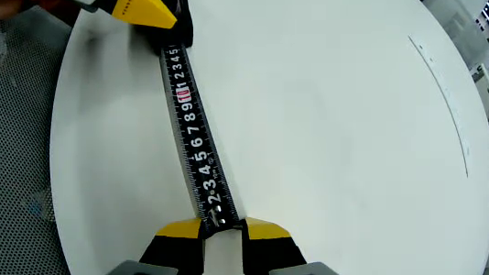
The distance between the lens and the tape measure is 12 cm.
